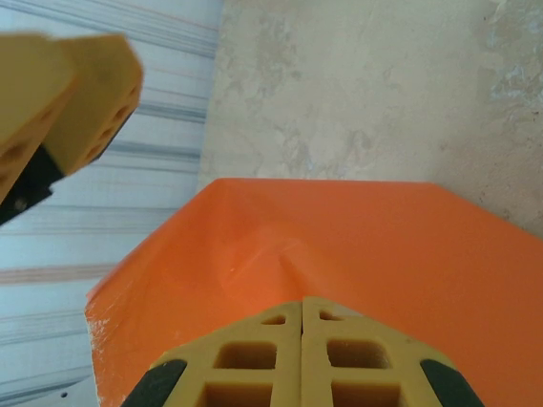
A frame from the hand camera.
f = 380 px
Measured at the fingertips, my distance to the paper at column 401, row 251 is 2.3 inches.
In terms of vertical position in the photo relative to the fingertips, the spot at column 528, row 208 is further up.
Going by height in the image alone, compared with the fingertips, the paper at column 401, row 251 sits higher.
